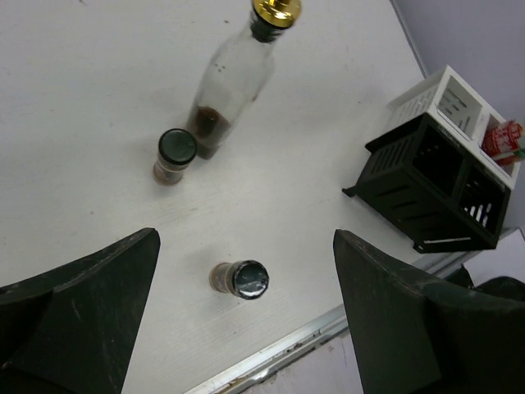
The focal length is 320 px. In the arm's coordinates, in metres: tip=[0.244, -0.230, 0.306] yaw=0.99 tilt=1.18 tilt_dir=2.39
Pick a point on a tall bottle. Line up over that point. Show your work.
Tall bottle: at (239, 70)
Spot straight below the gripper: (165, 267)
Error right in the image ≈ 0.025 m
Error up in the image ≈ 0.154 m
Image right, in the arm's axes = (cos(yaw), sin(yaw)) = (cos(0.99), sin(0.99)) = (0.549, 0.836)
Image up, in the arm's axes = (-sin(yaw), cos(yaw)) = (-0.836, 0.549)
Move = error right · image right + error up · image up = 0.025 · (0.549, 0.836) + 0.154 · (-0.836, 0.549) = (-0.115, 0.105) m
New position = tip + move = (0.244, -0.230) + (-0.115, 0.105) = (0.129, -0.125) m
Distance to move = √((-0.115)² + 0.105²) = 0.156 m
Lined up already (within 0.02 m)? 0.156 ≥ 0.02, so no
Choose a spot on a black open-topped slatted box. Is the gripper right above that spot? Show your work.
Black open-topped slatted box: at (420, 180)
Spot straight below the gripper: (165, 267)
Error right in the image ≈ 0.299 m
Error up in the image ≈ 0.111 m
Image right, in the arm's axes = (cos(yaw), sin(yaw)) = (cos(0.99), sin(0.99)) = (0.549, 0.836)
Image up, in the arm's axes = (-sin(yaw), cos(yaw)) = (-0.836, 0.549)
Move = error right · image right + error up · image up = 0.299 · (0.549, 0.836) + 0.111 · (-0.836, 0.549) = (0.071, 0.311) m
New position = tip + move = (0.244, -0.230) + (0.071, 0.311) = (0.315, 0.081) m
Distance to move = √(0.071² + 0.311²) = 0.319 m
Lined up (within 0.02 m)? 0.319 ≥ 0.02, so no
